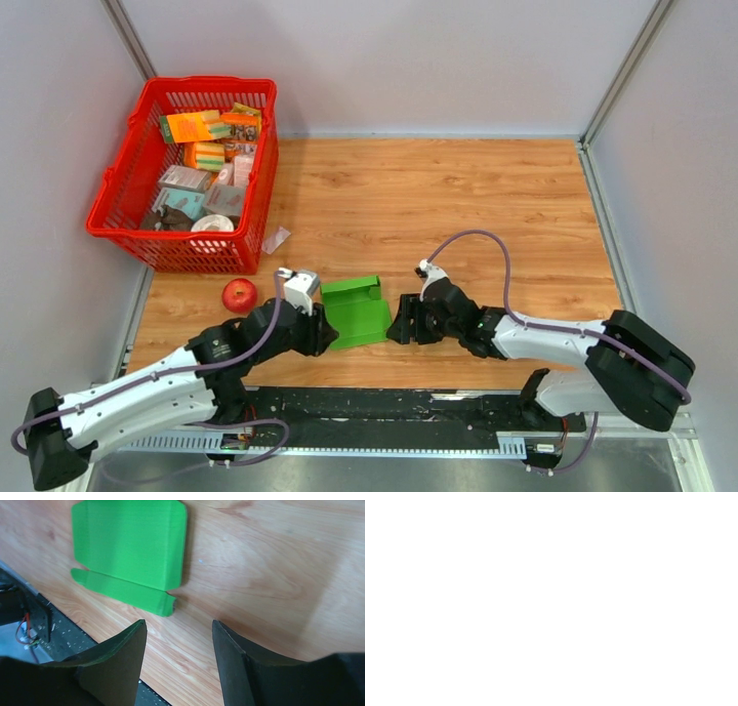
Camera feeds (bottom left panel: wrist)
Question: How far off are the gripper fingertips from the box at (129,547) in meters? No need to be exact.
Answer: 0.09

